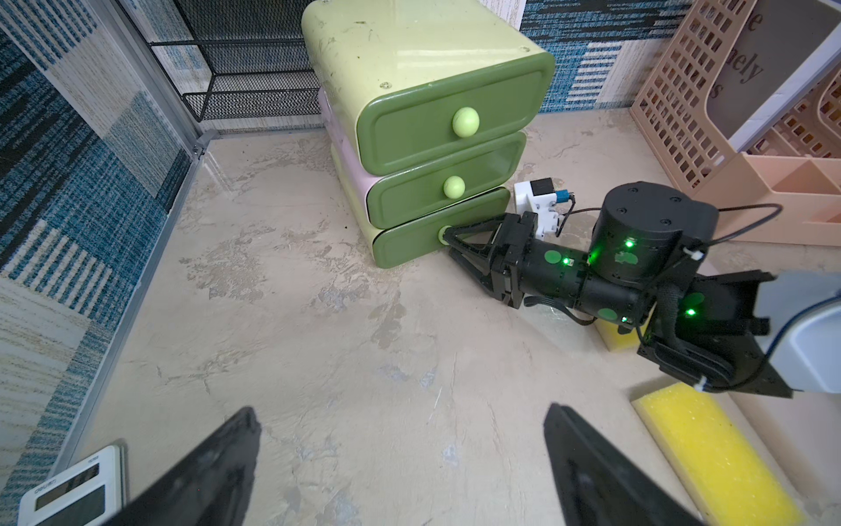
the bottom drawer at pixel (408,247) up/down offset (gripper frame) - down 3.0 inches
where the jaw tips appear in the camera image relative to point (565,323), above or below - below
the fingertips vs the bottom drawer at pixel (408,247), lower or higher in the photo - lower
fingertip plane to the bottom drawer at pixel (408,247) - 11.1 inches
